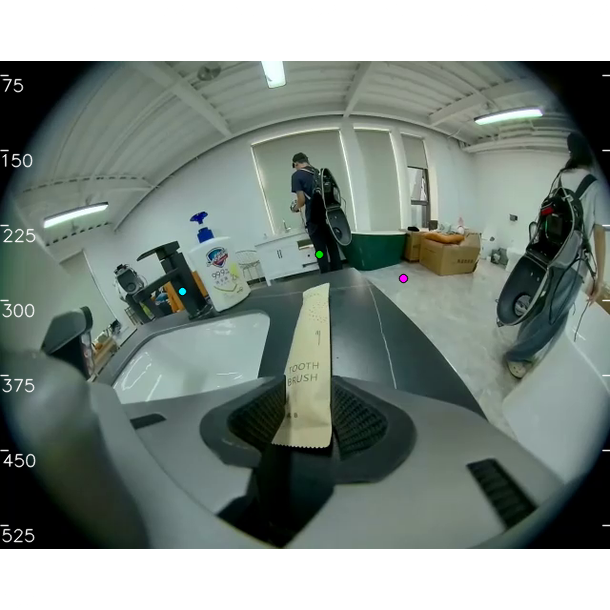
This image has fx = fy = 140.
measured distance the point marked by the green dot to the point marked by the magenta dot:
1.22 m
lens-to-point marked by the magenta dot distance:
1.78 m
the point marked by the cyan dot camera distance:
0.27 m
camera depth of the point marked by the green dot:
1.76 m
